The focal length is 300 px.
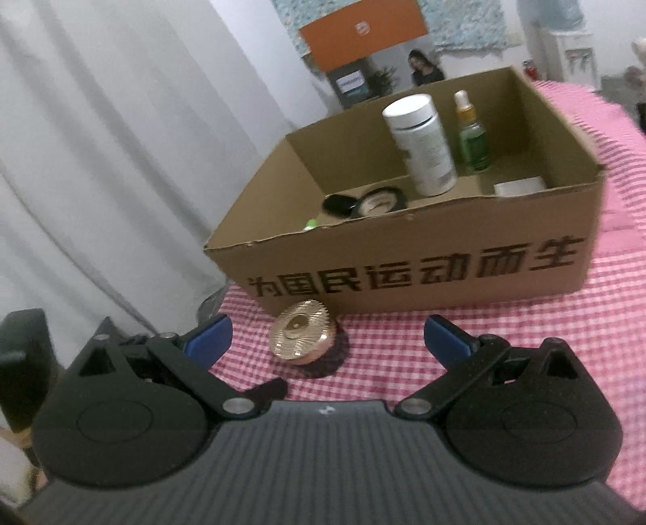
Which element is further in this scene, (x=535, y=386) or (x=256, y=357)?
(x=256, y=357)

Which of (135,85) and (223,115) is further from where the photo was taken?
(223,115)

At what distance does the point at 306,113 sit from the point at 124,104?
37.43 inches

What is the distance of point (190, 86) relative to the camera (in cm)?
116.2

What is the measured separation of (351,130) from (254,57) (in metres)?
1.198

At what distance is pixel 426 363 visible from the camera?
0.205 meters

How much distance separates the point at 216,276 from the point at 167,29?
1.253 m

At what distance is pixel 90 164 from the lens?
803 mm

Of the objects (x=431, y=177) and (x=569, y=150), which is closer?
(x=569, y=150)

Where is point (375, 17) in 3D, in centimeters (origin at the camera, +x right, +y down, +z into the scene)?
(16.5, -81.6, 82.4)

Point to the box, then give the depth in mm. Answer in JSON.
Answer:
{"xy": [404, 263], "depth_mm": 192}

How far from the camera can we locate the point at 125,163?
93.1cm

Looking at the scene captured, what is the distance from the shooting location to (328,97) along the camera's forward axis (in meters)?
1.735

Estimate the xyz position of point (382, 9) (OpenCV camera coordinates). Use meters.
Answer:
(0.191, -0.834, 0.797)

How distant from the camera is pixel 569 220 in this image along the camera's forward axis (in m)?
0.127

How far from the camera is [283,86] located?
1.380 meters

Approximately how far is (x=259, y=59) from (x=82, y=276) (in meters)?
1.217

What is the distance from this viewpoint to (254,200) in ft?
1.052
